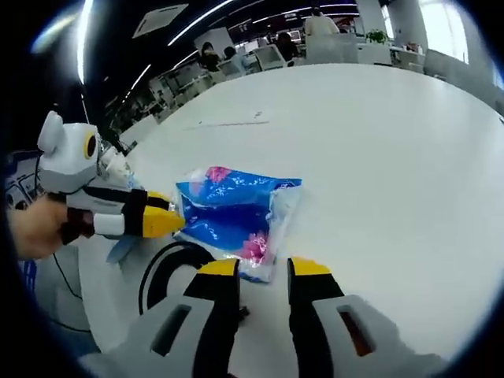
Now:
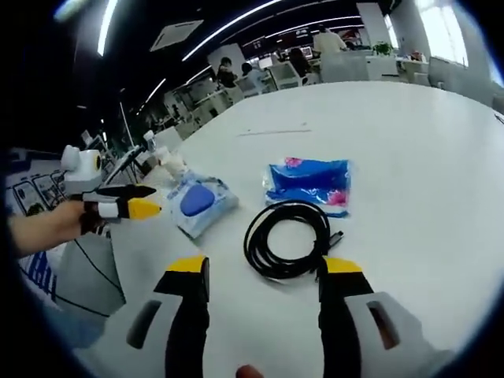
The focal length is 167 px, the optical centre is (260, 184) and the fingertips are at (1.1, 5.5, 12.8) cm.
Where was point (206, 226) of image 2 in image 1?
[124, 253]
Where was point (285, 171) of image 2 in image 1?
[196, 193]
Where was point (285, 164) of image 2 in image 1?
[206, 178]
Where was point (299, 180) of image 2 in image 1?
[207, 211]
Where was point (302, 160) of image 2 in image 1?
[230, 171]
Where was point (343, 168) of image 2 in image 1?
[267, 203]
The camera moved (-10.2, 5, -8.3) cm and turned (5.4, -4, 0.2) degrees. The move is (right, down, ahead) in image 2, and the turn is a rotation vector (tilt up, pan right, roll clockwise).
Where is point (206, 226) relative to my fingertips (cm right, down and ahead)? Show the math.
Match in image 1: (124, 253)
Lens distortion: too large to triangulate
Depth by eye ≈ 27.5 cm
Right of the camera ≈ -9.5 cm
Down from the camera ≈ 7.4 cm
Offset = (right, down, depth) - fingertips = (-9.5, 7.4, 27.5) - (1.1, 5.5, 12.8) = (-10.6, 1.9, 14.7) cm
Between the fingers? no
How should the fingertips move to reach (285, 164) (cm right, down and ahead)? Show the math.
Match in image 1: (206, 178)
Lens distortion: small
Without the rotation = (206, 178) rotated by (-5.4, 4, -0.2) degrees = (219, 194)
Shift in x = 219 - 285 = -66 px
Pixels from centre = 219 - 260 = -41 px
Depth = (focal length · move right - pixels from centre · move ahead) / shift = (167 · (-10.2) - (-41) · (-8.3)) / (-66) = (-1703.4 - 340.3) / (-66) = -2043.7 / (-66) = 31.0 cm
Right of the camera ≈ 4.7 cm
Down from the camera ≈ -3.9 cm
Offset = (right, down, depth) - fingertips = (4.7, -3.9, 31.0) - (1.1, 5.5, 12.8) = (3.6, -9.4, 18.2) cm
Between the fingers? no
